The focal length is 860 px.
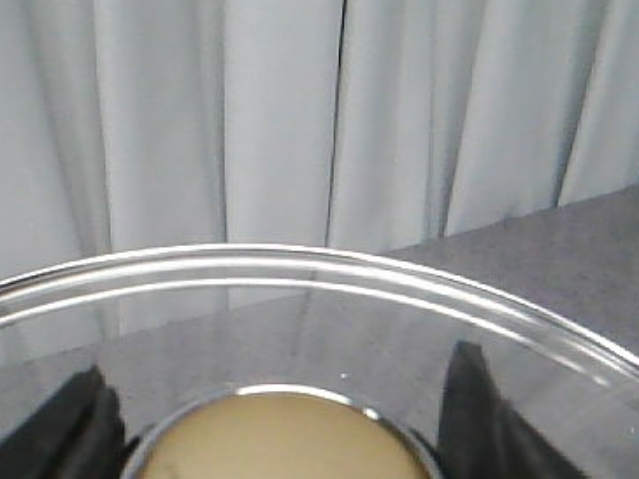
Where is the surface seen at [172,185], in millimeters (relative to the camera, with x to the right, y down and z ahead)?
(-110, -41, 641)

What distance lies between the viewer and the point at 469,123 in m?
0.751

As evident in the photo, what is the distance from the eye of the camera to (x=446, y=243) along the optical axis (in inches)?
31.61

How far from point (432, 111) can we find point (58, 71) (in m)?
0.313

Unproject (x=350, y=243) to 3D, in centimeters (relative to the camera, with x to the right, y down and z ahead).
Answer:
(2.7, 0.3, 75.5)

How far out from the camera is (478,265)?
76.8 cm

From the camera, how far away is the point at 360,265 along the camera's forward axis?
212 mm

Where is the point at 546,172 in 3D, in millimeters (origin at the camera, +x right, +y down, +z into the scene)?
(219, -64, 840)

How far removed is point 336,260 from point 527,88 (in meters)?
0.594

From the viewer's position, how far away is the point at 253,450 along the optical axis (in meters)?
0.101

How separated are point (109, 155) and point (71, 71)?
0.210 feet

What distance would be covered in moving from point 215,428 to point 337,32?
0.551 meters

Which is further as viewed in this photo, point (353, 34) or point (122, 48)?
point (353, 34)

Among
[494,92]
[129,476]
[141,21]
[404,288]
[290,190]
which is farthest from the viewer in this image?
[494,92]

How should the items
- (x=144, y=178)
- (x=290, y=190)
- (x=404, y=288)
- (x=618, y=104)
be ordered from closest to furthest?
1. (x=404, y=288)
2. (x=144, y=178)
3. (x=290, y=190)
4. (x=618, y=104)

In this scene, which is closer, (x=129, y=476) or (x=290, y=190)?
(x=129, y=476)

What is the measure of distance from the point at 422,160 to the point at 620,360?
0.565 m

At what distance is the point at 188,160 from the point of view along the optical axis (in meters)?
0.639

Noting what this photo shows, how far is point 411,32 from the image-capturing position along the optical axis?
66.3 cm

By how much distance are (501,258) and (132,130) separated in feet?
1.185

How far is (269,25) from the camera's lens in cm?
59.1

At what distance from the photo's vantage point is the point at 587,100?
2.649 feet

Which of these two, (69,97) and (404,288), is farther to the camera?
(69,97)
